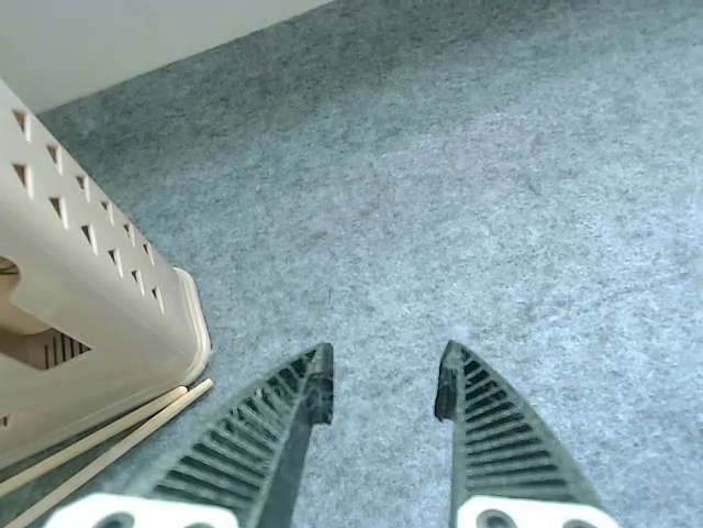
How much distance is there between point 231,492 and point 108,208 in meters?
0.163

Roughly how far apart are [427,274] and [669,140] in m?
0.157

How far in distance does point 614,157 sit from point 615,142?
12mm

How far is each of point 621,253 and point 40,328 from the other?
0.256m

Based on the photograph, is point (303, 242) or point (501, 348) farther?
point (303, 242)

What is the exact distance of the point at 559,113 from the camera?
0.299m

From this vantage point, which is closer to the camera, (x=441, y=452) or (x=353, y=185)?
(x=441, y=452)

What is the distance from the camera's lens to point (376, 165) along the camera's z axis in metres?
0.301

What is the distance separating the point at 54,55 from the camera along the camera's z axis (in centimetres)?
35.4

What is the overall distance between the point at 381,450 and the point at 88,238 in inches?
5.68

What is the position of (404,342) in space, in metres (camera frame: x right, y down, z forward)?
(0.020, 0.038, 0.239)

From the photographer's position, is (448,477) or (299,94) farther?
(299,94)

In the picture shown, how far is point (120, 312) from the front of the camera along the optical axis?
0.191 m

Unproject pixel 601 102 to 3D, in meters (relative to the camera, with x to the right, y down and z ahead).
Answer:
(0.142, -0.097, 0.298)

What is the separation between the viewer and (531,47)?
334mm

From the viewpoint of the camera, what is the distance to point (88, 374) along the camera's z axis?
0.209 metres

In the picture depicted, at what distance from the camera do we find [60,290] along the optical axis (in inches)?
6.57

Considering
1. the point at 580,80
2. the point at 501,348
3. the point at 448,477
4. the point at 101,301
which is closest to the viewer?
the point at 101,301

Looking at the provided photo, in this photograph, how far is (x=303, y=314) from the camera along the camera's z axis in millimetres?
256

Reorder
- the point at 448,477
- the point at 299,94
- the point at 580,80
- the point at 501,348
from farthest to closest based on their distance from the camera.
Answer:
1. the point at 299,94
2. the point at 580,80
3. the point at 501,348
4. the point at 448,477

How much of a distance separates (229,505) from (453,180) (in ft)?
0.774

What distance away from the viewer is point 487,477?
0.287 ft

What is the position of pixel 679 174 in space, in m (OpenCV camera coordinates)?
(0.168, -0.048, 0.264)
